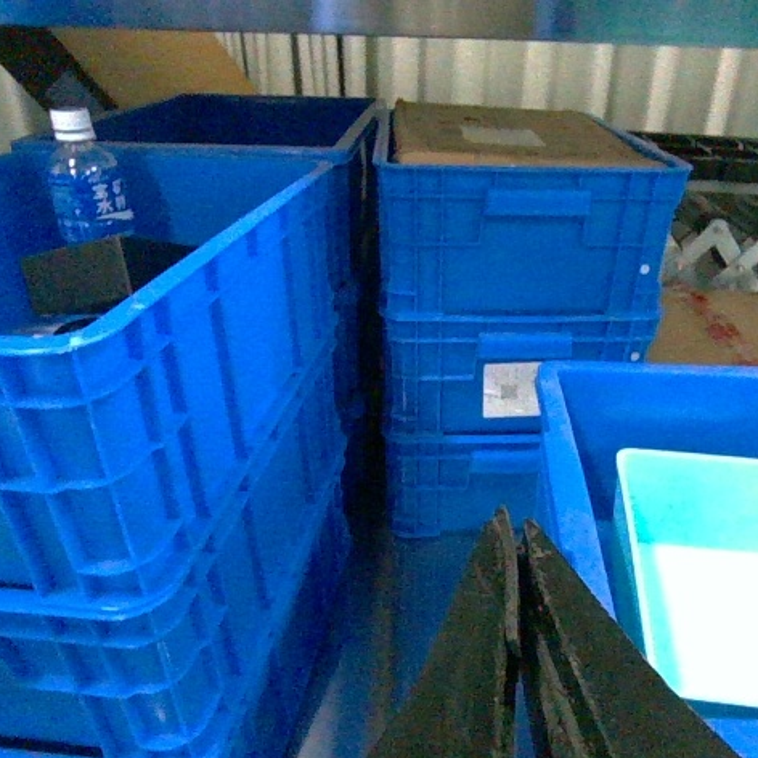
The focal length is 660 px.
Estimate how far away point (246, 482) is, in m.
0.47
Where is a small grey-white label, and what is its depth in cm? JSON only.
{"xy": [513, 387], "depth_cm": 75.1}
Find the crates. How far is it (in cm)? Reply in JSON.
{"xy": [517, 241], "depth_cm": 66.5}
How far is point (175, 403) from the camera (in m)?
0.36
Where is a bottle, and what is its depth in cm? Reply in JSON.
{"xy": [89, 179], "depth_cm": 57.2}
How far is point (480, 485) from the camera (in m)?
0.82
